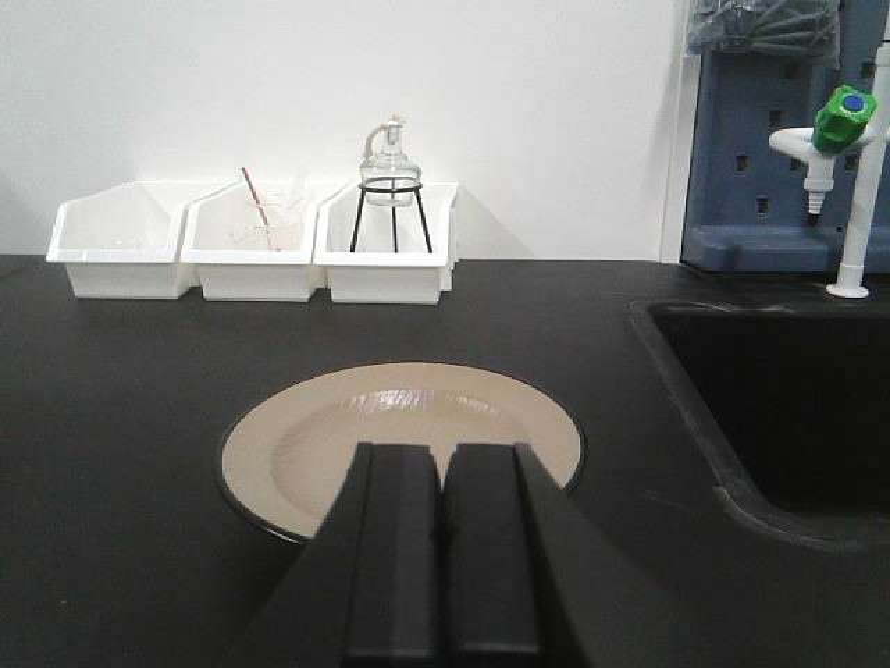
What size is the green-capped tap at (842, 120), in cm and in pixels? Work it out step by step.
Real span ≈ 4.0 cm
Opposite edges: (821, 107), (861, 133)
Apparent span = sqrt((861 - 821)^2 + (133 - 107)^2) = 48 px
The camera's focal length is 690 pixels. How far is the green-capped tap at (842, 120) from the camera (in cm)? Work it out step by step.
Distance = focal length * real span / apparent span = 690 * 4.0 / 48 = 57.5 cm
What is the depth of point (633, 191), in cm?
95.4
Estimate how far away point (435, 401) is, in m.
0.494
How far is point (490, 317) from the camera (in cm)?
76.4
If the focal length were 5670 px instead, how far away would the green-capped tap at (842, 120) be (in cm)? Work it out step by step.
Distance = focal length * real span / apparent span = 5670 * 4.0 / 48 = 472.5 cm
